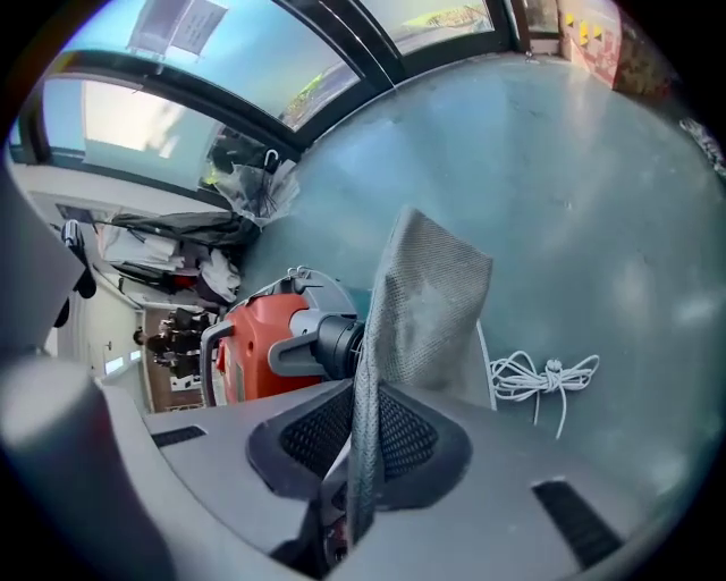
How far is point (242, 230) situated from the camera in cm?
112.2

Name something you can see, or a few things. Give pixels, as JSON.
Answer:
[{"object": "vacuum", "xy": [254, 340]}, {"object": "coiled white cord", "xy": [547, 384]}]
